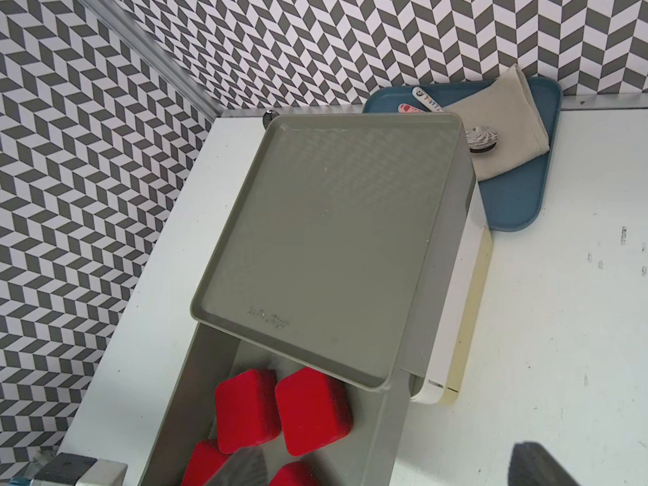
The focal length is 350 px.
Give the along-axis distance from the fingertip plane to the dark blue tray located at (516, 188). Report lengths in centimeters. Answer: 37.9 cm
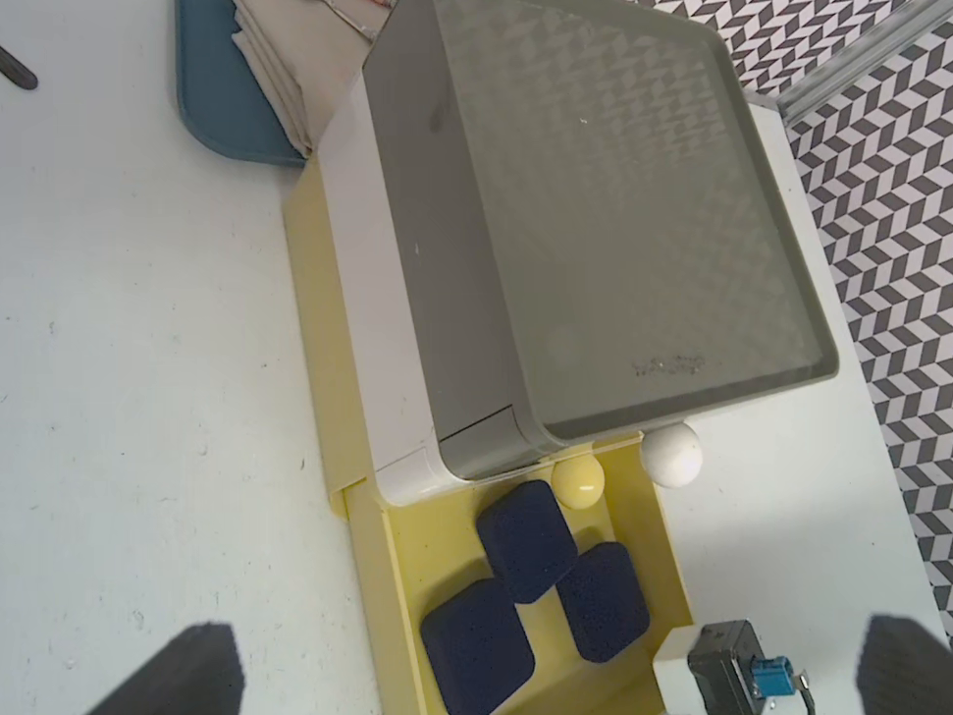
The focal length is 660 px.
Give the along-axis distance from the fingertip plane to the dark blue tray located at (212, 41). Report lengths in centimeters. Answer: 39.0 cm
